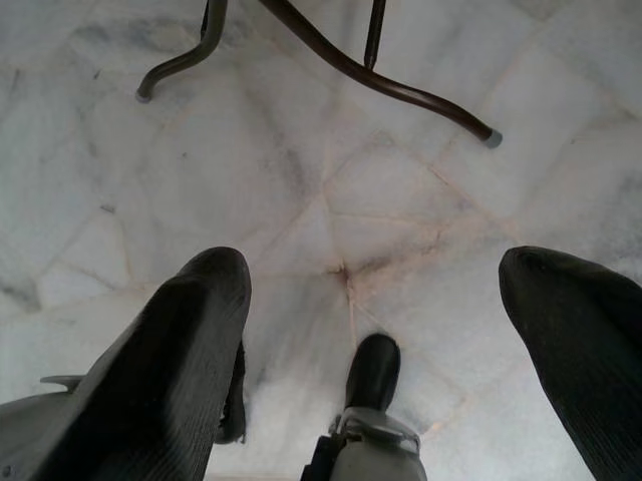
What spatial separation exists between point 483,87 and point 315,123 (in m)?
0.285

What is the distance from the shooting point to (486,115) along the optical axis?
0.656 metres

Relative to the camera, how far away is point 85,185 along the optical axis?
803mm

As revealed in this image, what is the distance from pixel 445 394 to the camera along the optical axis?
0.609m

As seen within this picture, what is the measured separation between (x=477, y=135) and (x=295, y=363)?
1.512 feet

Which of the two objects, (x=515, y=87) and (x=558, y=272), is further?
(x=515, y=87)

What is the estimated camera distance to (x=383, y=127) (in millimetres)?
683

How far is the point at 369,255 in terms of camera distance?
0.658 m

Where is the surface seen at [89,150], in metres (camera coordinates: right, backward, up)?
(-0.471, -0.820, 0.179)

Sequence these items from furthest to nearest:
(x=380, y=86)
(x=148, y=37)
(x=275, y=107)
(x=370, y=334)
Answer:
(x=148, y=37), (x=275, y=107), (x=370, y=334), (x=380, y=86)

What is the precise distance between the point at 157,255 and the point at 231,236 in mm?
145

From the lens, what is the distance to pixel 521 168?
0.635 meters

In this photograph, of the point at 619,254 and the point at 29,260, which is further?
the point at 29,260

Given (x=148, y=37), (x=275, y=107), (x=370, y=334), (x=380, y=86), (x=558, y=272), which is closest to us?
(x=558, y=272)

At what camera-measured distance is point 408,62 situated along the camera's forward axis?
27.19 inches

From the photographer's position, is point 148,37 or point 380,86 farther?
point 148,37

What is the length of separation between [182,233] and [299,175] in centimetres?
23.7

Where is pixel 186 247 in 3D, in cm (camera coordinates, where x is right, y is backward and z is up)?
(-24.0, -72.3, -1.6)

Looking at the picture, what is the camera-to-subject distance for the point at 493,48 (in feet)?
2.198

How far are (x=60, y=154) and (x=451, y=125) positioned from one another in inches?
30.64

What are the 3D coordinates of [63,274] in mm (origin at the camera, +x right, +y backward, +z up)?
(-493, -772, -68)

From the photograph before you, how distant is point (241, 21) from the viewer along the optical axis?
78.1 cm

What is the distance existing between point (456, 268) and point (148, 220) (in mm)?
550
